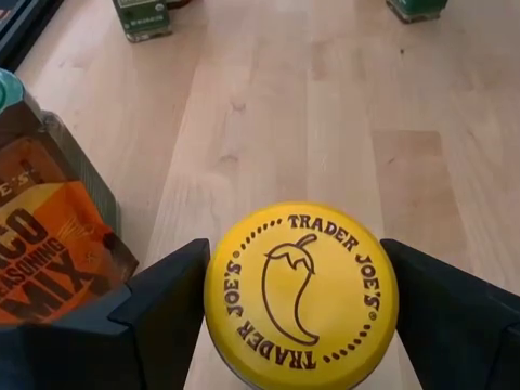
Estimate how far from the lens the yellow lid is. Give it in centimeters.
approx. 8.4 cm

